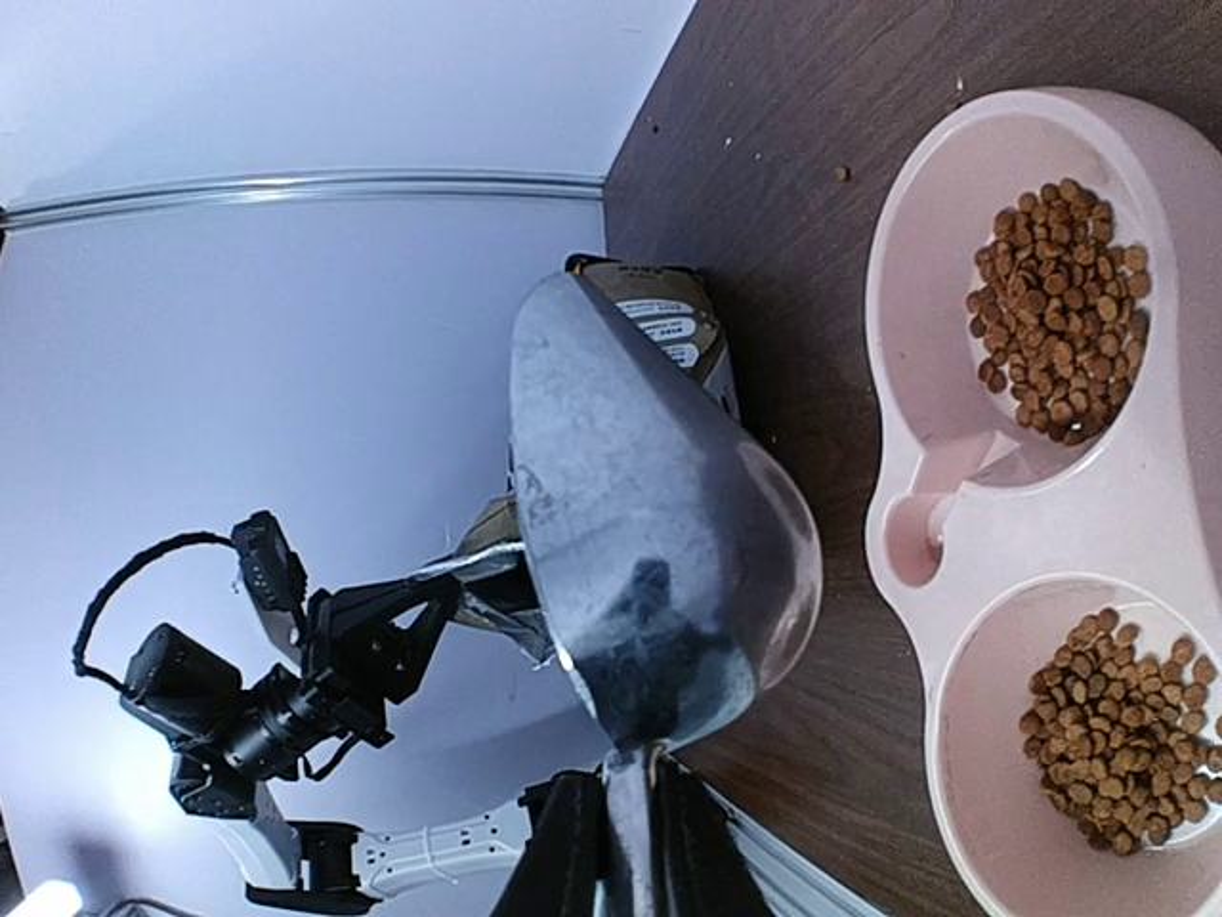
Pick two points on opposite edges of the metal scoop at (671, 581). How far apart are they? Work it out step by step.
Physical span ≈ 4.1 cm
Edge pixels: (544, 611), (818, 547)
Span in pixels = √((818 − 544)² + (611 − 547)²) = 281 px
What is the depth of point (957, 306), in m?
0.235
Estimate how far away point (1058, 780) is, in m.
0.180
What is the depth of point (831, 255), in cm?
34.6
